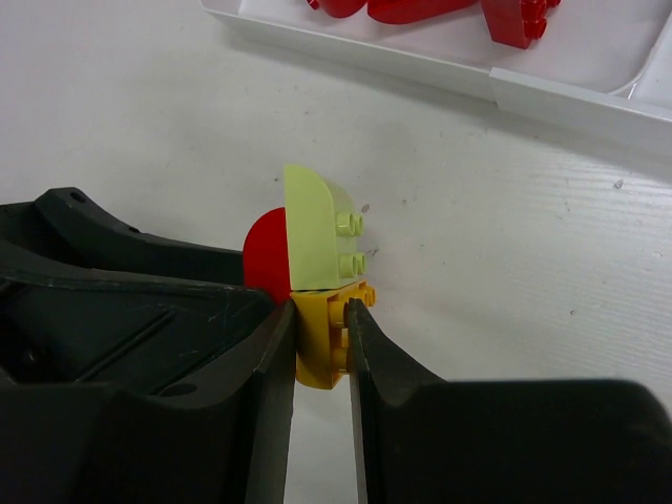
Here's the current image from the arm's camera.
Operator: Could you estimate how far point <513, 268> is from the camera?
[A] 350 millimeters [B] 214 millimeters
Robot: B
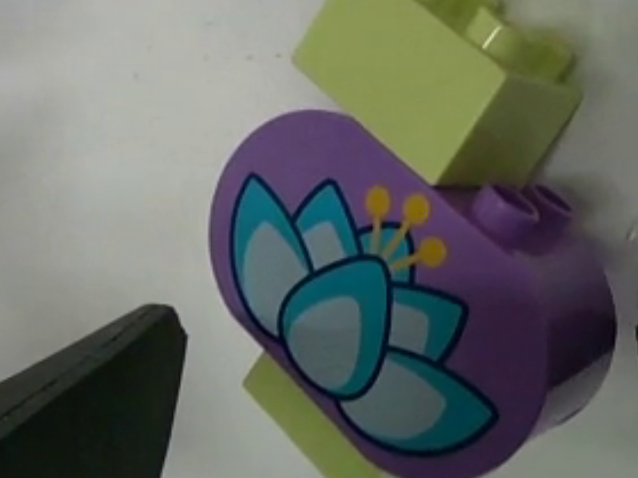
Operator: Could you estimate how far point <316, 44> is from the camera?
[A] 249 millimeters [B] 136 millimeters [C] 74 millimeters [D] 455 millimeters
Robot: B
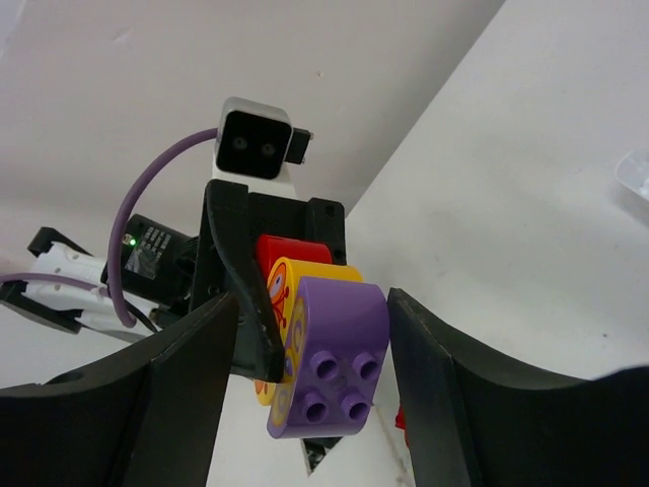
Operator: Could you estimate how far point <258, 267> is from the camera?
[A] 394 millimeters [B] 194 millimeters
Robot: B
